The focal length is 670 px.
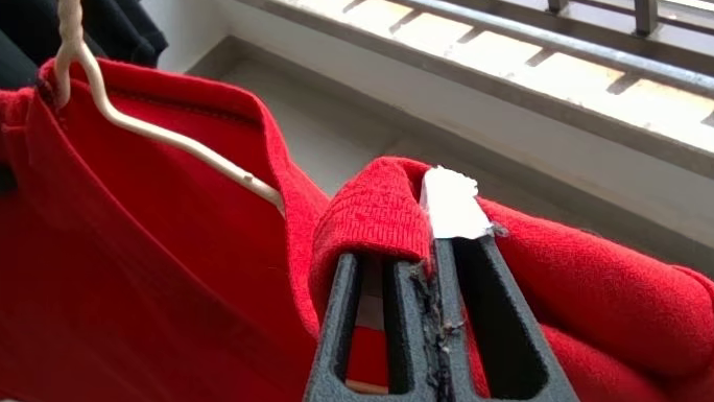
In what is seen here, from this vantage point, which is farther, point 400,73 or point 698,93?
point 400,73

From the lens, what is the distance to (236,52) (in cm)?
168.3

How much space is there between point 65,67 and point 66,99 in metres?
0.011

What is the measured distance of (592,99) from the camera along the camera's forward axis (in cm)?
86.8

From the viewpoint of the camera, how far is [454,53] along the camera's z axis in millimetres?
1020

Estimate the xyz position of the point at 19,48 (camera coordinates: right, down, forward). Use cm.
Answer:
(-29.7, -13.4, 59.5)

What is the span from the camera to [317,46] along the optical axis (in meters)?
1.346

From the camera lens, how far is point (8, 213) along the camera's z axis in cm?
25.8

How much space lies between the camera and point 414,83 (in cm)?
117.1

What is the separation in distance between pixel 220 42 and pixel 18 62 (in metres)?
1.111

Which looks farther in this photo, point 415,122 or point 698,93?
point 415,122

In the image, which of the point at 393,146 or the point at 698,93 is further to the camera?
the point at 393,146

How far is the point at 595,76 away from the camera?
0.890 meters

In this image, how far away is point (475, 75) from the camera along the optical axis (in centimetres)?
99.1

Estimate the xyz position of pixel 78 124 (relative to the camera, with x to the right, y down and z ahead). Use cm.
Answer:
(-8.8, -2.4, 21.5)

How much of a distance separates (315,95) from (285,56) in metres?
0.112

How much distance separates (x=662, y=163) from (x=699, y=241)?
0.145 meters
